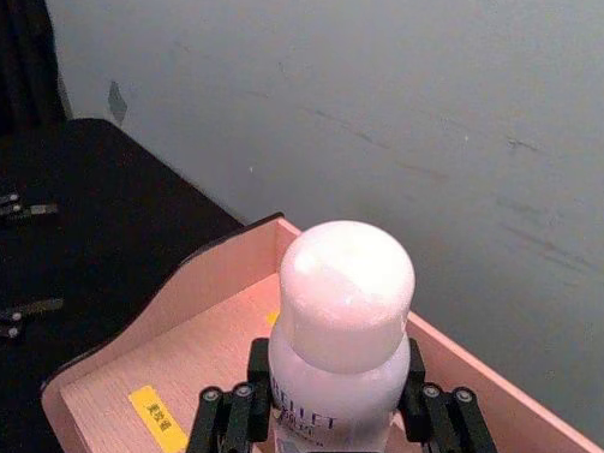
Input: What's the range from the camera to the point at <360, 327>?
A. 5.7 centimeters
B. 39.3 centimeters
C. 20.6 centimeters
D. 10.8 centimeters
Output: D
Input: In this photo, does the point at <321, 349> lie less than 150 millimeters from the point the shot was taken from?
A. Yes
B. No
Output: A
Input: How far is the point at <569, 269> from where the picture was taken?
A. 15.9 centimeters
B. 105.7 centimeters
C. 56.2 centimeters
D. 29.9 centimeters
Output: D
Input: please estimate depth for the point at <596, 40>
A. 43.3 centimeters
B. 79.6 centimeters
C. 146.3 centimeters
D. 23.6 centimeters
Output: D
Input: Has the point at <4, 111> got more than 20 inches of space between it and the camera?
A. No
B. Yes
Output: B
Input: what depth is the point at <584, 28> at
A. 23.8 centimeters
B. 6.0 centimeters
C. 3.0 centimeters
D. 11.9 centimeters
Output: A
